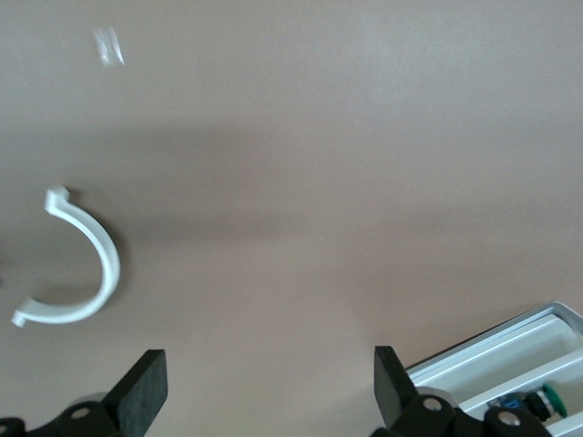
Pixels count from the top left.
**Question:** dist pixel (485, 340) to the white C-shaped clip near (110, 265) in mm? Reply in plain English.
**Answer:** ~519 millimeters

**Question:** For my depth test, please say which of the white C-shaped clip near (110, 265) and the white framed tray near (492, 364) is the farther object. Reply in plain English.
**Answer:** The farther one is the white framed tray.

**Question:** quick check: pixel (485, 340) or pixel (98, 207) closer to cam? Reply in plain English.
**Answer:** It looks like pixel (98, 207) is nearer.

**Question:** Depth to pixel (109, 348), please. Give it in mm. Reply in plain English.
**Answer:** Roughly 491 millimeters.

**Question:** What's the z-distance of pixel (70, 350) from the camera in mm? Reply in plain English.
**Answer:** 489 millimeters.

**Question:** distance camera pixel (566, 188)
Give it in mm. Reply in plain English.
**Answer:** It's roughly 443 millimeters from the lens.

